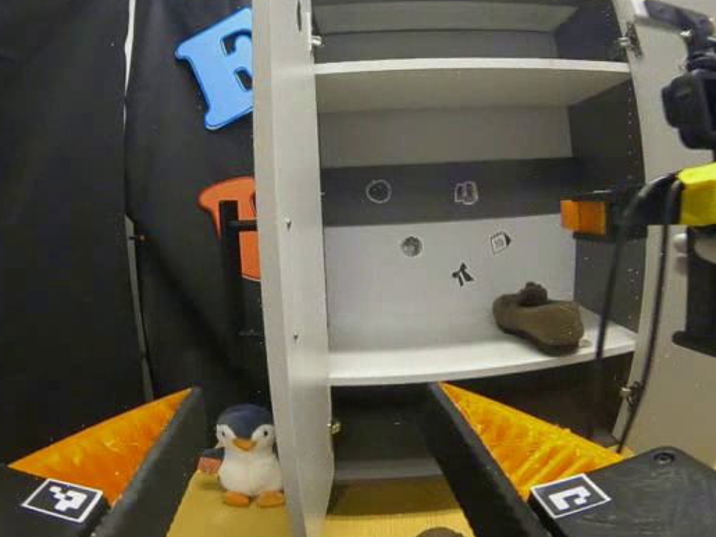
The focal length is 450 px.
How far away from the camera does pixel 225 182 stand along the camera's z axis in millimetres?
1170

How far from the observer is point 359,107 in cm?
77.2

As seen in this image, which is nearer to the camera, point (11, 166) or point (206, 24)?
point (11, 166)

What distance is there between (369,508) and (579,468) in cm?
72.6

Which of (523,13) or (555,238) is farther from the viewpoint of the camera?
(555,238)

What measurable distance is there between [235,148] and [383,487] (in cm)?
101.7

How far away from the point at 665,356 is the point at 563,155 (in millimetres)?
515

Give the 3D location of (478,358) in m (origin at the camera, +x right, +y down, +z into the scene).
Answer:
(0.180, 0.156, 0.639)

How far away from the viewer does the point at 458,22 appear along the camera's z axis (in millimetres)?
707

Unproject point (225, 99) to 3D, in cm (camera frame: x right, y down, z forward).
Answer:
(-37.0, -53.2, 112.2)

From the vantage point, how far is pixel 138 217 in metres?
1.18

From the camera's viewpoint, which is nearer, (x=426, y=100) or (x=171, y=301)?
(x=426, y=100)

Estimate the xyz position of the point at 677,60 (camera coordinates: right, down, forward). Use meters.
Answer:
(0.409, -0.262, 0.387)

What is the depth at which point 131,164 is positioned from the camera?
114.1 cm

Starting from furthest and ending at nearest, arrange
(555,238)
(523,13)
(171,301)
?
(171,301) → (555,238) → (523,13)

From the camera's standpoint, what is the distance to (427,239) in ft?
2.81

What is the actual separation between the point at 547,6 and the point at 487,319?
69.0 cm

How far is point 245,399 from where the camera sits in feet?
4.29

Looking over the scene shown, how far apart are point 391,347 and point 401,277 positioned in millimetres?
196

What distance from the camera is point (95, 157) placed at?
98.9 centimetres

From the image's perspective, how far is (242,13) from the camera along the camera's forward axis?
1.05 m

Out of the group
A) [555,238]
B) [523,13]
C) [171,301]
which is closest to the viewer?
[523,13]

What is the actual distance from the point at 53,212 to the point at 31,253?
0.437ft
